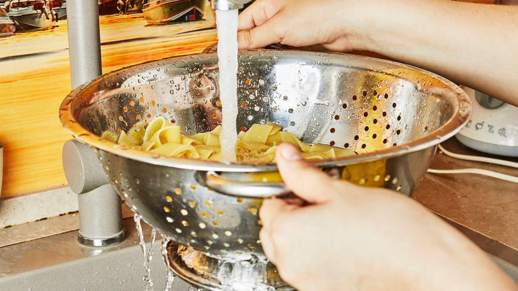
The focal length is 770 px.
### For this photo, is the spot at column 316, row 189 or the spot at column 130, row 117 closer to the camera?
the spot at column 316, row 189

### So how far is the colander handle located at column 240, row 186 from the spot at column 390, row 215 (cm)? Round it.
8 centimeters

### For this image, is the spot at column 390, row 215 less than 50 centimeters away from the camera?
yes

